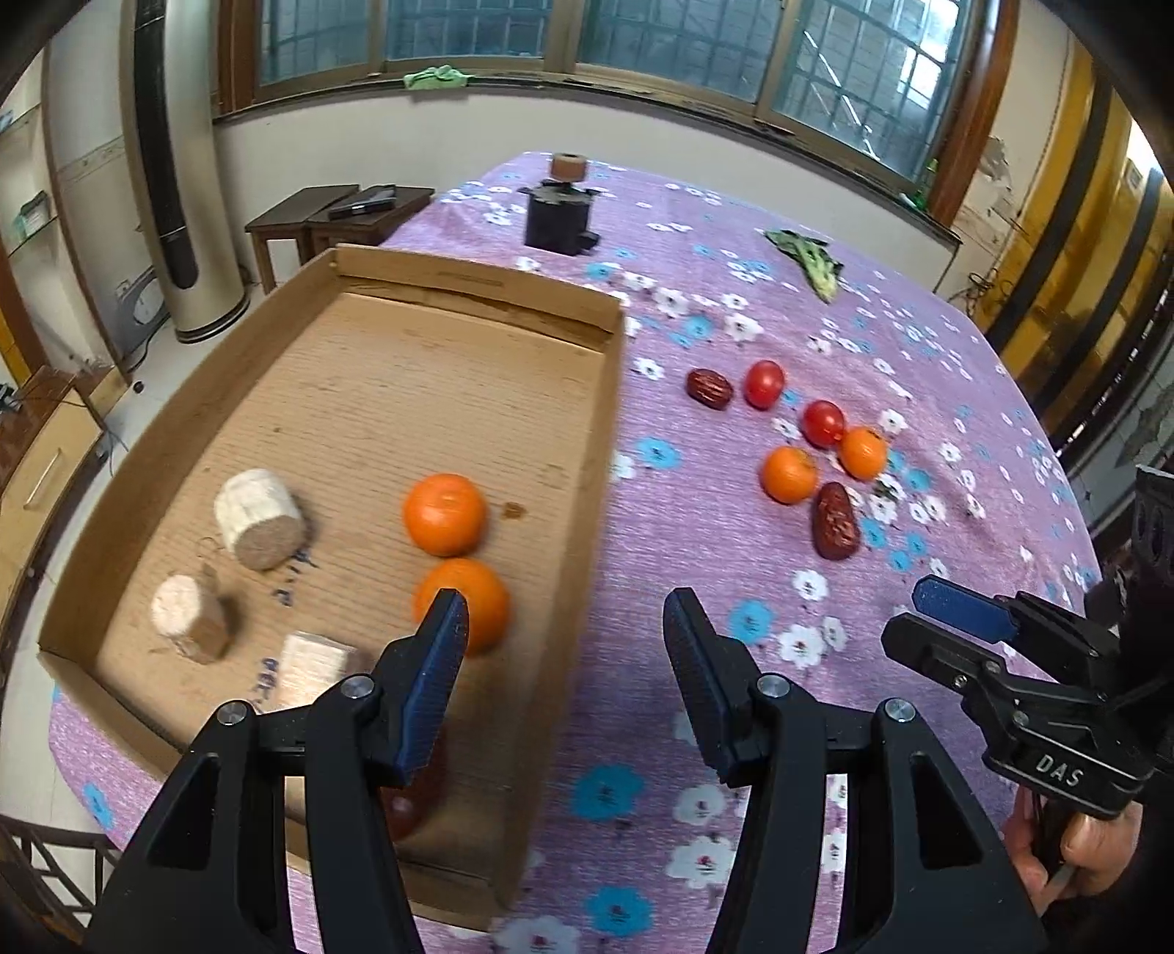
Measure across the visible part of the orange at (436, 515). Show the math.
Actual size ≈ 3.2 cm
Edge pixels: (403, 515), (486, 515)
Size in pixels = 486 - 403 = 83 px
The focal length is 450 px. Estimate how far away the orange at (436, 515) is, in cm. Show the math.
Depth = focal length × actual size / size in pixels = 450 × 3.2 / 83 = 17.3 cm
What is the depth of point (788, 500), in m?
0.226
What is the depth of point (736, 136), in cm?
95.3
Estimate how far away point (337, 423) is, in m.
0.208
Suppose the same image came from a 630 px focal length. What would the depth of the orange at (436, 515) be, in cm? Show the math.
Depth = focal length × actual size / size in pixels = 630 × 3.2 / 83 = 24.3 cm
